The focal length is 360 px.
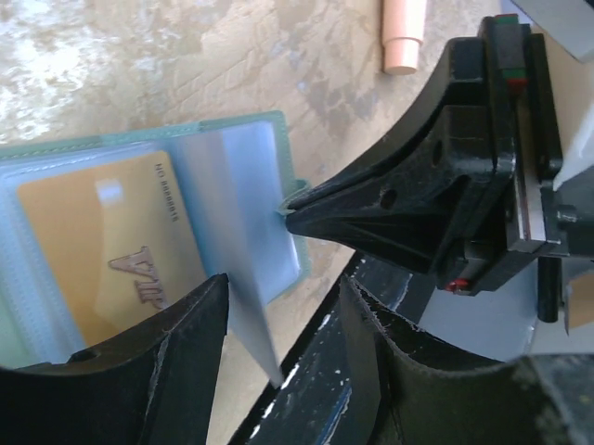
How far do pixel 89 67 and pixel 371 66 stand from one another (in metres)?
0.205

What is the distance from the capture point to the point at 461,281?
0.523 ft

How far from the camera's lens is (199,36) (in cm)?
17.1

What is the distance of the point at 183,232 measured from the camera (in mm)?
165

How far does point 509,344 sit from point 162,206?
2.063 feet

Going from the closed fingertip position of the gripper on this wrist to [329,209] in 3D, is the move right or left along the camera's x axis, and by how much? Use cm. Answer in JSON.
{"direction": "right", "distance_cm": 2.0}

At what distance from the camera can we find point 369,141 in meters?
0.282

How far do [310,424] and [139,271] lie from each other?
0.163 m

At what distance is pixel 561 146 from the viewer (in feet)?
0.304

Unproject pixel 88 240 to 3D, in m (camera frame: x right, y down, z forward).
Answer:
(-0.082, 0.006, 0.137)

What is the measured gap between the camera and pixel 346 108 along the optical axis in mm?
258

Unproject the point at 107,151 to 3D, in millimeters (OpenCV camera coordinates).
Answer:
(-77, -29, 142)

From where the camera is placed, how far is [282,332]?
0.224 meters

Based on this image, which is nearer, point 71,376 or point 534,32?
point 71,376

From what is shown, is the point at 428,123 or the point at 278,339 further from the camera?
the point at 278,339

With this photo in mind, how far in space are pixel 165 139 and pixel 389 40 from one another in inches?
7.86

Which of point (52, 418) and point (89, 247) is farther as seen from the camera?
point (89, 247)

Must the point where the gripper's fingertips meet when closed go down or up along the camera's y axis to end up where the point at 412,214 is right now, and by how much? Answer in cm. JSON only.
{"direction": "up", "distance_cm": 2.9}

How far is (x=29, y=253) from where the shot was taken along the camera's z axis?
125 millimetres

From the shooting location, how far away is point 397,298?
1.032 ft

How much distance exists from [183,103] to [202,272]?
8.0 cm

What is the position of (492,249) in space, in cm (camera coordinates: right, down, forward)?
(7.1, 0.9, 13.5)

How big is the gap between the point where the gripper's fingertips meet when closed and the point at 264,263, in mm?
55

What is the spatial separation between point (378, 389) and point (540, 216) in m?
0.062

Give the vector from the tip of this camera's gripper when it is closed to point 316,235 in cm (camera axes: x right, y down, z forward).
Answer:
(1.5, -1.9, 4.7)

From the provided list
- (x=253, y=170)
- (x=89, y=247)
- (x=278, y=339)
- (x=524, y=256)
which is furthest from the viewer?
(x=278, y=339)

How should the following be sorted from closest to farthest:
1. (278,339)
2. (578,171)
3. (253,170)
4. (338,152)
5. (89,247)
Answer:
(578,171)
(89,247)
(253,170)
(278,339)
(338,152)
